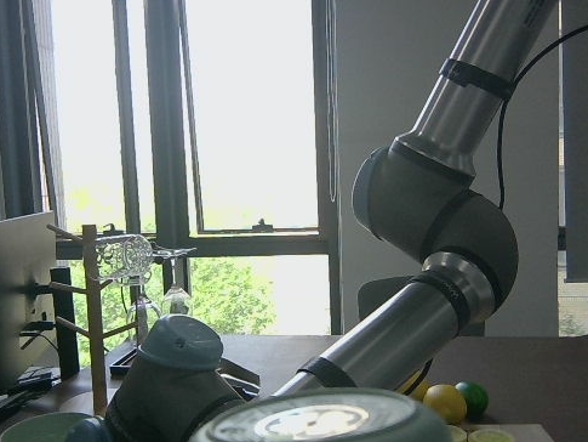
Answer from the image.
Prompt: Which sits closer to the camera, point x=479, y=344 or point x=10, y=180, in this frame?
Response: point x=479, y=344

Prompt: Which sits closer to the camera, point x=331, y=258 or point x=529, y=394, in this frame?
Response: point x=529, y=394

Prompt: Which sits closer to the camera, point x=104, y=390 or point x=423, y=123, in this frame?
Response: point x=423, y=123

